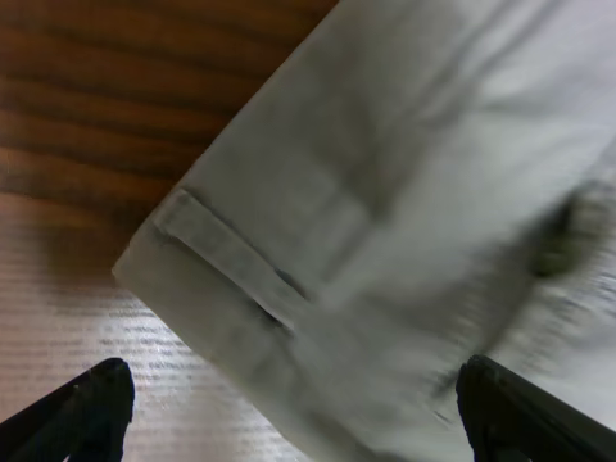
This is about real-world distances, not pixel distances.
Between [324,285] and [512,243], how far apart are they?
0.242 feet

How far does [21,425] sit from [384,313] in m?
0.104

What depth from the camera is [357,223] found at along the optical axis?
0.133 m

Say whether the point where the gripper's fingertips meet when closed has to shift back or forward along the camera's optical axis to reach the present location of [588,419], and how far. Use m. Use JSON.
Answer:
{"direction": "back", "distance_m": 0.030}

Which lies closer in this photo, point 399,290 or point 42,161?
point 42,161

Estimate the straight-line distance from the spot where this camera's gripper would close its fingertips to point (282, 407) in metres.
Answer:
0.041

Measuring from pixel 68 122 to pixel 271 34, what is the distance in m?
0.061

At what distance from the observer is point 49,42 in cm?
10.6

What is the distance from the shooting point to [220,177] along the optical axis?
0.397 feet

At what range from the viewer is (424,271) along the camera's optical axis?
0.468 feet

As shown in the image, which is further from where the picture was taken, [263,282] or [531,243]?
[531,243]

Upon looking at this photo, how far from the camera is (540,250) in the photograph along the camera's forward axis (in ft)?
0.513

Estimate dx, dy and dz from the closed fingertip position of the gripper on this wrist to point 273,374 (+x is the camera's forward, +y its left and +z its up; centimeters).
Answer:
(3.3, 0.7, -1.0)

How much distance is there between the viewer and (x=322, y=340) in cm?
13.3

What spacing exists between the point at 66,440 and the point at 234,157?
0.264 ft

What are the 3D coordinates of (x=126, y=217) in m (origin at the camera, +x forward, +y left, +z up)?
(0.120, 0.053, 0.004)

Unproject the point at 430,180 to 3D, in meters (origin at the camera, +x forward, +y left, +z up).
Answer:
(0.138, -0.040, 0.017)

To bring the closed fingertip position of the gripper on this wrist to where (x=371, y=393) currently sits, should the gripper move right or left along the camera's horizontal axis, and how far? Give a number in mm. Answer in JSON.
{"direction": "right", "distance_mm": 24}

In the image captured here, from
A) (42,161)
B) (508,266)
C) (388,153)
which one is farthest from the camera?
(508,266)

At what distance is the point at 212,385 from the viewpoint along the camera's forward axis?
0.464 feet

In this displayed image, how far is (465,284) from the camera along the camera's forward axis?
0.487ft

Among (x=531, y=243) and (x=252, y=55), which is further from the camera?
(x=531, y=243)

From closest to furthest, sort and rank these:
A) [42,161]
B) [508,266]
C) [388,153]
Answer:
[42,161]
[388,153]
[508,266]

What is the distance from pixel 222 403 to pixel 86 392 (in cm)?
7.6

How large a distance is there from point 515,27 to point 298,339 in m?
0.121

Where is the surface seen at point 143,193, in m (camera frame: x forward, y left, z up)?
(0.120, 0.048, 0.011)

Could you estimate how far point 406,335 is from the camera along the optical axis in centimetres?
14.2
